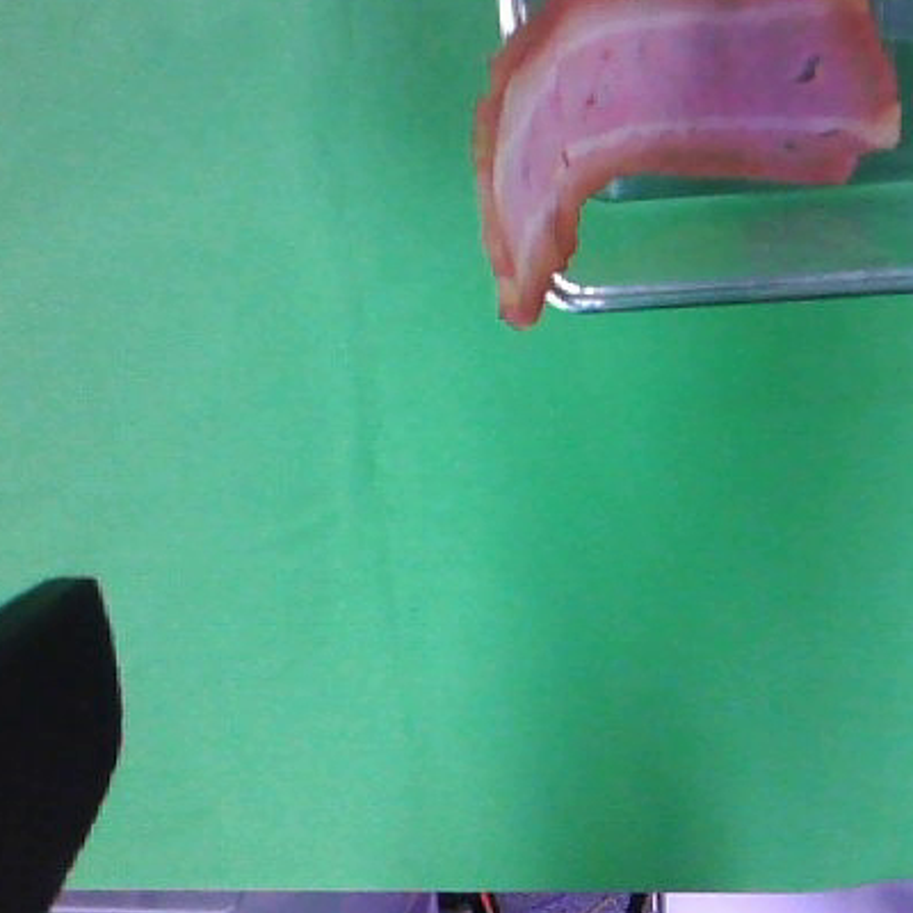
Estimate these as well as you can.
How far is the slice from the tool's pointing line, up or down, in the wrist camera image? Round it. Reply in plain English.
5 cm up relative to the gripper axis.

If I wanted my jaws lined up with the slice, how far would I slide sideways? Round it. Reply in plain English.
4 cm to the right, approximately.

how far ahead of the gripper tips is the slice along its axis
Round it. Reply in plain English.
About 13 cm along the axis.

